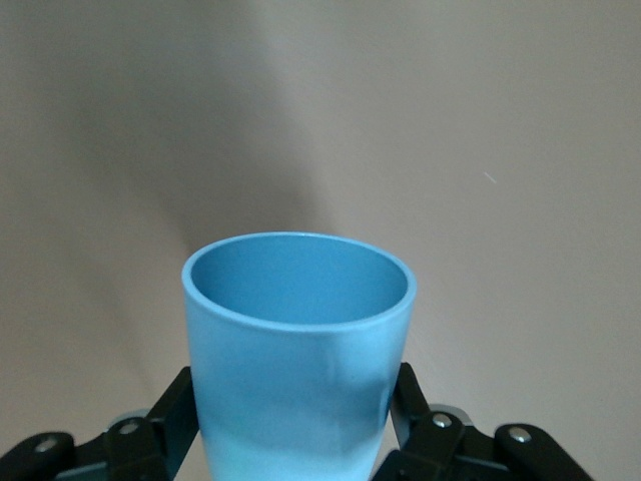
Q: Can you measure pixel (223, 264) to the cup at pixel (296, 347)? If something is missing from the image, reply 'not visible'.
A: 6 centimeters
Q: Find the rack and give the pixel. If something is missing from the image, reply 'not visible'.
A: not visible
